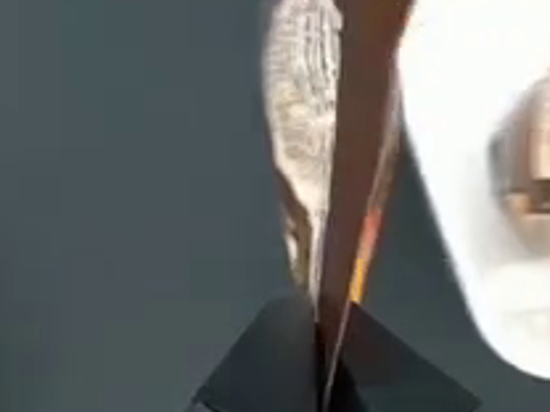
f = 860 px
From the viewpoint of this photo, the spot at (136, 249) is 312 millimeters away.
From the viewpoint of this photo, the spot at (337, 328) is 91 millimeters away.
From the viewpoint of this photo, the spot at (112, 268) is 312 millimeters away.
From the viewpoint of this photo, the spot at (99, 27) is 316 millimeters away.
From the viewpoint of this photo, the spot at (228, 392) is 77 millimeters away.
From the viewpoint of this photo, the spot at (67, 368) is 312 millimeters away.
